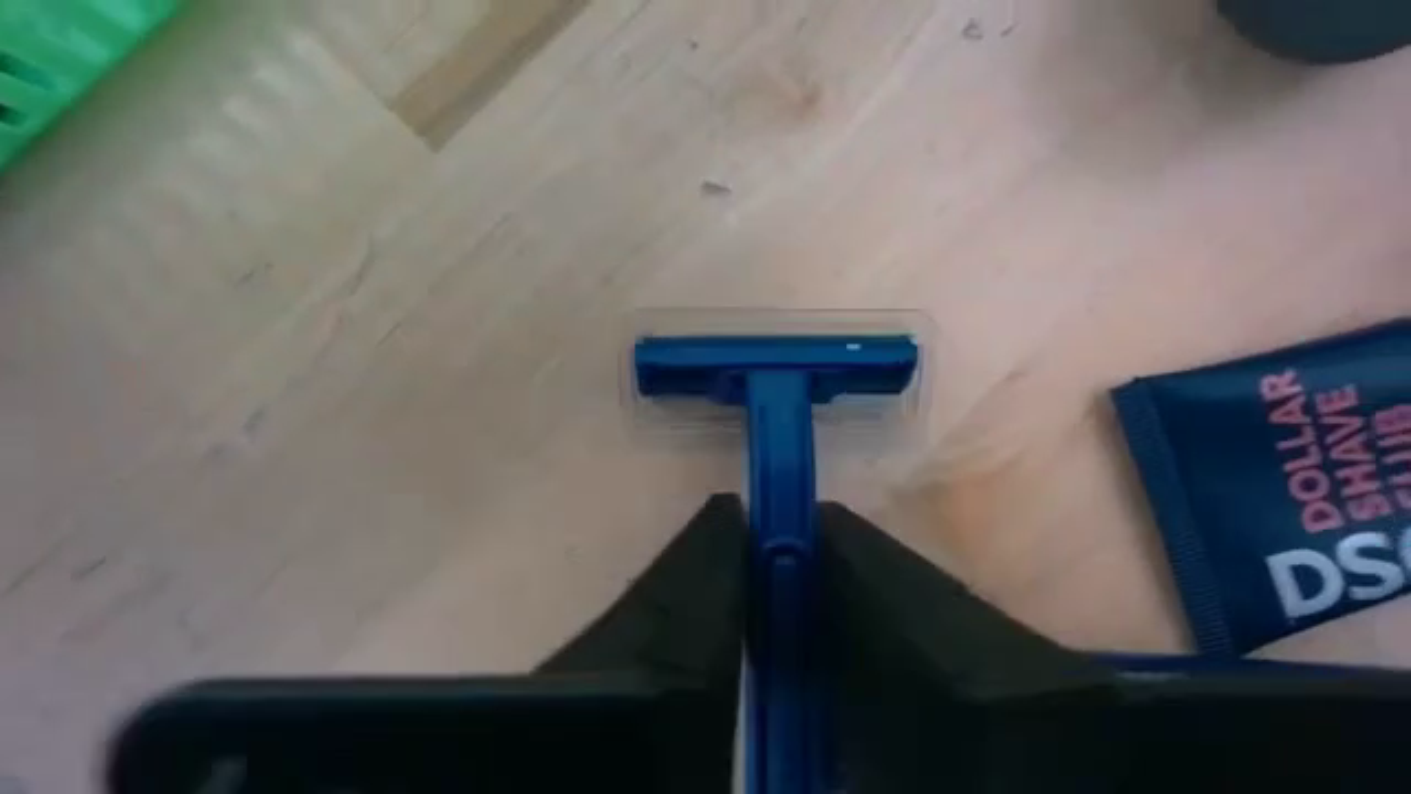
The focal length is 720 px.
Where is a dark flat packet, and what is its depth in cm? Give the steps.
Pixel: (1301, 519)
Endpoints: (1259, 356), (1319, 623)
Span in the image = sqrt((1319 - 1259)**2 + (623 - 356)**2) = 274 px
True span ~ 3.9 cm
Distance from the camera = focal length * true span / span in the image = 720 * 3.9 / 274 = 10.2 cm
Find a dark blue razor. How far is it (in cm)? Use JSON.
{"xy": [777, 393], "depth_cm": 9.7}
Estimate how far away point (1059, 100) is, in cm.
11.0
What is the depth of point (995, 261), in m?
0.109
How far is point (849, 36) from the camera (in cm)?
10.8
